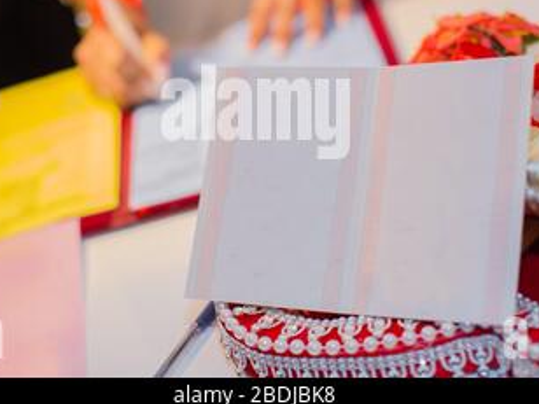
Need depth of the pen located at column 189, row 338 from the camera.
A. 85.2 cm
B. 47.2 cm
A.
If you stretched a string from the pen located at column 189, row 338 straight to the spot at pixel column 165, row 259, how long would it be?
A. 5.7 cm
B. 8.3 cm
B.
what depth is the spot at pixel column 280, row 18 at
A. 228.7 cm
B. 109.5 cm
B.
